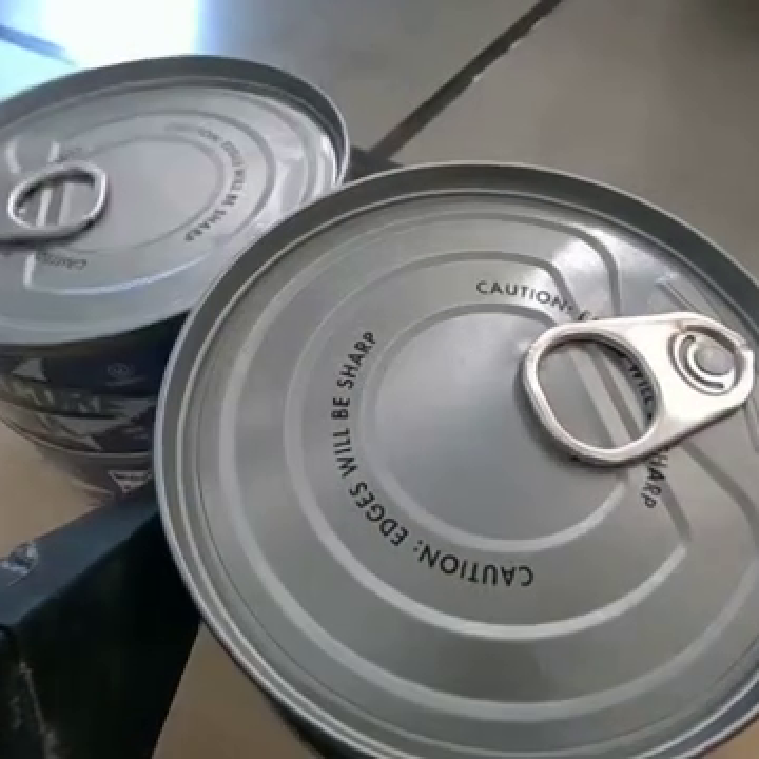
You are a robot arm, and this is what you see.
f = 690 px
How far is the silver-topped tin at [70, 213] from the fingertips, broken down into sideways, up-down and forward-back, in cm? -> left: 7.6 cm, up: 4.0 cm and forward: 3.0 cm
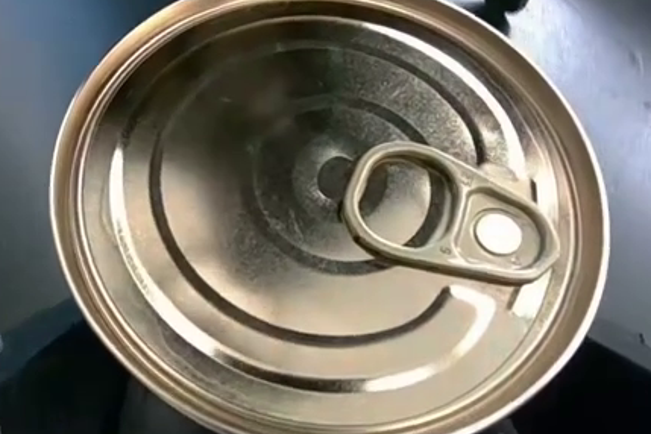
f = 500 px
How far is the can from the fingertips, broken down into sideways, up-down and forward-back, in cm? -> right: 0.2 cm, up: 4.7 cm and back: 0.5 cm
